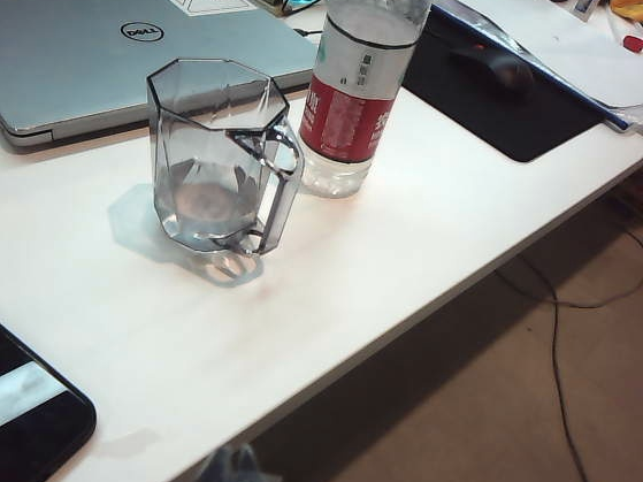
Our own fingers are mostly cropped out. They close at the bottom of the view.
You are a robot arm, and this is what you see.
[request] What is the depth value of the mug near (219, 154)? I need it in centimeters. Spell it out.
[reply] twenty-eight centimetres
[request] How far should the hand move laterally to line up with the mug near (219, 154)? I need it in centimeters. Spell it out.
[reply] left three centimetres
